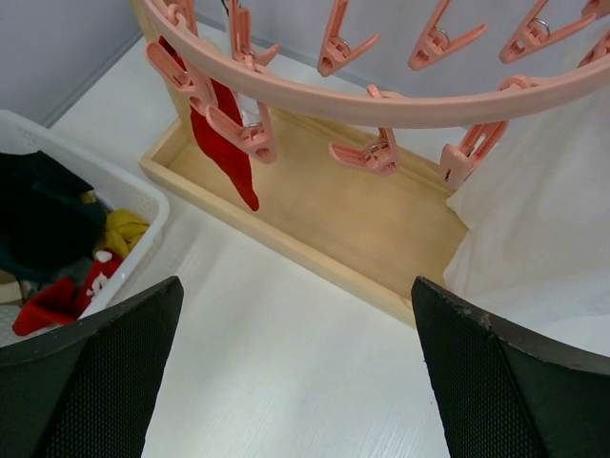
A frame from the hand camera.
**Question:** At what distance from the camera does point column 571, row 227 appear?
**Answer:** 29 centimeters

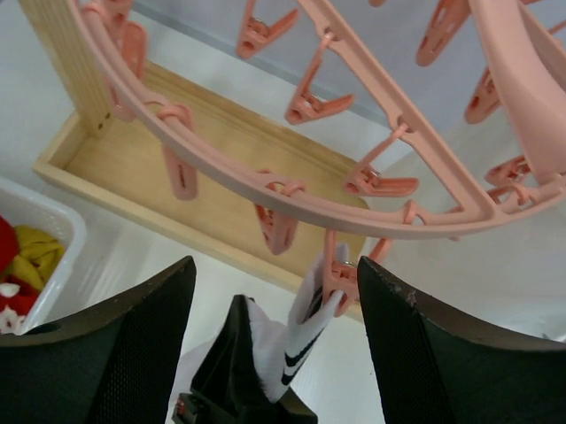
**Question:** At what distance from the camera does point column 310, row 399 appear?
**Answer:** 50 centimeters

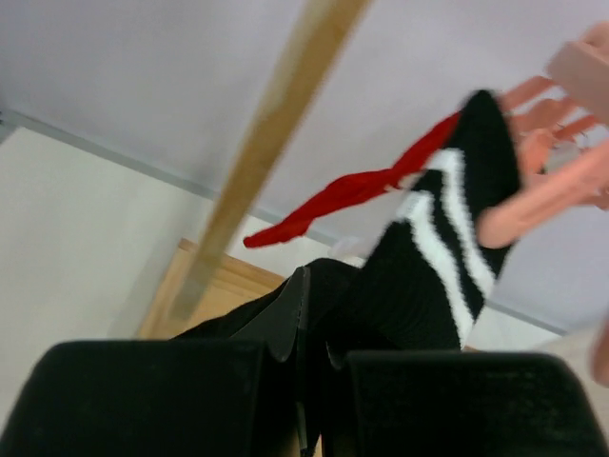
**Question:** At what distance from the camera does point column 315, row 57 appear?
**Answer:** 13 centimeters

